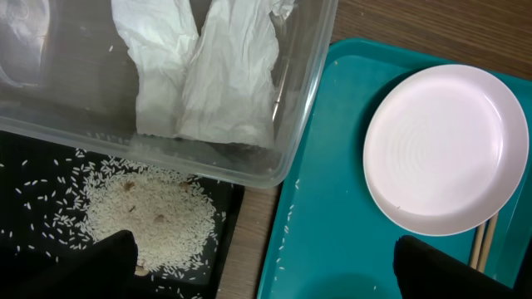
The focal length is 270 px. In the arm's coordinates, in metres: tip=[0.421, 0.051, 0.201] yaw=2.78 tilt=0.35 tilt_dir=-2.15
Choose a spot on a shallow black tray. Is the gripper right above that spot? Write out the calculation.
Shallow black tray: at (21, 149)
Spot straight below the gripper: (254, 180)
Error right in the image ≈ -0.239 m
Error up in the image ≈ 0.012 m
Image right, in the arm's axes = (cos(yaw), sin(yaw)) = (cos(2.78), sin(2.78)) = (-0.935, 0.354)
Image up, in the arm's axes = (-sin(yaw), cos(yaw)) = (-0.354, -0.935)
Move = error right · image right + error up · image up = -0.239 · (-0.935, 0.354) + 0.012 · (-0.354, -0.935) = (0.219, -0.096) m
Goal = tip + move = (0.421, 0.051) + (0.219, -0.096) = (0.640, -0.045) m
Length of the move = √(0.219² + (-0.096)²) = 0.239 m
Lined up (within 0.02 m)? 0.239 ≥ 0.02, so no
